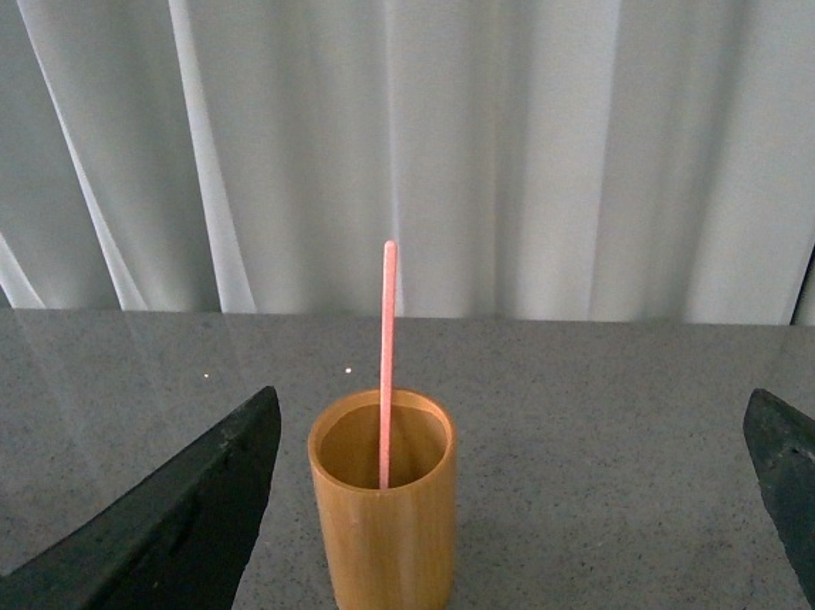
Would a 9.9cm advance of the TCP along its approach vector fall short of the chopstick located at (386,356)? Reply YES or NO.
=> YES
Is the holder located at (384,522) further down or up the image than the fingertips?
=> down
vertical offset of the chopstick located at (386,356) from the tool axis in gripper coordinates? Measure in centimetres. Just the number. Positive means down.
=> 13.9
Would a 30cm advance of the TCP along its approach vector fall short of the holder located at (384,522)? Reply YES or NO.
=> NO
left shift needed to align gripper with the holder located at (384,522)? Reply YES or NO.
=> YES
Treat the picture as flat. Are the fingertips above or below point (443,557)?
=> above
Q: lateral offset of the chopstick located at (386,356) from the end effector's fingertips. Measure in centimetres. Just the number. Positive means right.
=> -4.9
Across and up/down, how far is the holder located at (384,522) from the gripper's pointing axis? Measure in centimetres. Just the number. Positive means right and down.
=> [-4.5, 18.5]
